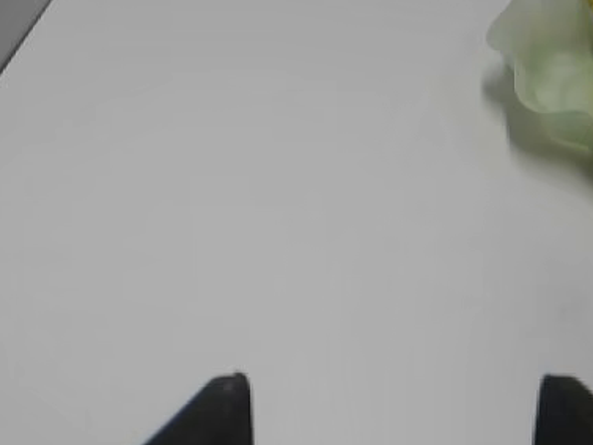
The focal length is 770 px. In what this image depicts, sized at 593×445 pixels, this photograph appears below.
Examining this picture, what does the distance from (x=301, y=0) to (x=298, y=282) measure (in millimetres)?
300

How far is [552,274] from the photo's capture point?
44.9 centimetres

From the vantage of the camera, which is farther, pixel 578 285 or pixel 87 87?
pixel 87 87

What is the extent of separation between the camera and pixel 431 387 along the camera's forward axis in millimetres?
398

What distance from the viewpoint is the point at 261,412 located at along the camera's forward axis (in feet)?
1.279

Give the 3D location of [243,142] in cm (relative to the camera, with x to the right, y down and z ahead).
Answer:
(-3.6, -5.4, 52.7)

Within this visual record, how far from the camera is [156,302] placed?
436 mm

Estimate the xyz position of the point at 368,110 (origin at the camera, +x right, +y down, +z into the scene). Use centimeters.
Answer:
(5.2, -8.0, 55.2)

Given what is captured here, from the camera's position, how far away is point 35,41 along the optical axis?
60.1 cm

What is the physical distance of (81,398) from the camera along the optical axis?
39.7cm

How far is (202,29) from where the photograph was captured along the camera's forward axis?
0.618 m

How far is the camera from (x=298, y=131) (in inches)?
21.12

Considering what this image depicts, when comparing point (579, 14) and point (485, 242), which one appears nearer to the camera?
point (485, 242)

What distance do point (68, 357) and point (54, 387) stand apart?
1.7 centimetres

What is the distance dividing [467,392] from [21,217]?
0.917 feet

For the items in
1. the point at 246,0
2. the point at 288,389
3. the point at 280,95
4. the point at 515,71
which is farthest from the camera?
the point at 246,0

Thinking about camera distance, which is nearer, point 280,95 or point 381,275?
point 381,275

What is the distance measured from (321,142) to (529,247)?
15.7cm

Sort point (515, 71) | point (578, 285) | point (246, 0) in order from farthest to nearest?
point (246, 0) > point (515, 71) > point (578, 285)

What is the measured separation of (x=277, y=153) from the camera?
20.48 inches

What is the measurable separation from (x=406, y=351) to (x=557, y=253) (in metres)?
0.121

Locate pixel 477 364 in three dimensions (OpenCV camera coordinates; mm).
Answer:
(97, 76, 407)

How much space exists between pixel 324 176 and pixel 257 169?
4.4cm
